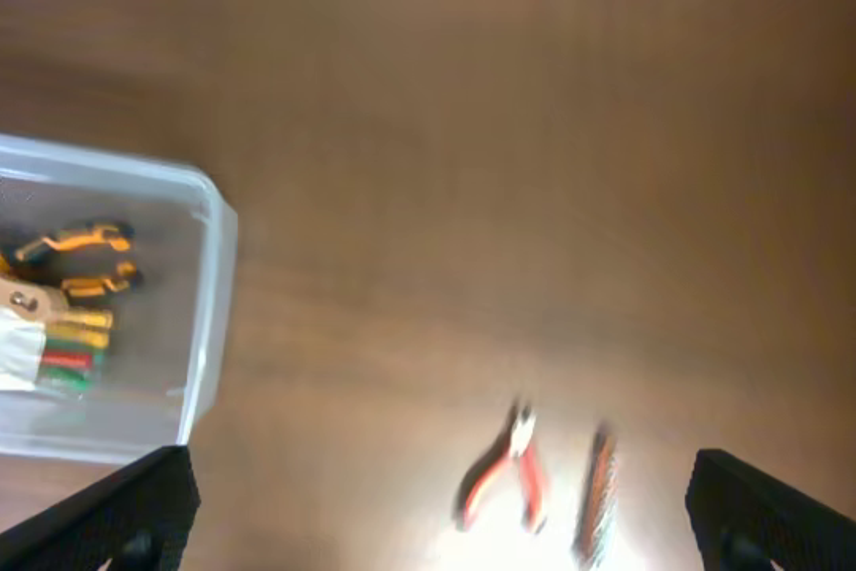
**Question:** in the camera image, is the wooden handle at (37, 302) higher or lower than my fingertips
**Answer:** Higher.

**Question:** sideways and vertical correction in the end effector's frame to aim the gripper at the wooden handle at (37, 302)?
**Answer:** 28.3 centimetres to the left / 9.0 centimetres down.

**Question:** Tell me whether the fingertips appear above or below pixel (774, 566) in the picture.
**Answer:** Above.

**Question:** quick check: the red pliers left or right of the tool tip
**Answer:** Right.

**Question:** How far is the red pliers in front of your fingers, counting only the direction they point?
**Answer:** 26.9 centimetres.

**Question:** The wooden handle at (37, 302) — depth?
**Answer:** 35.9 centimetres.

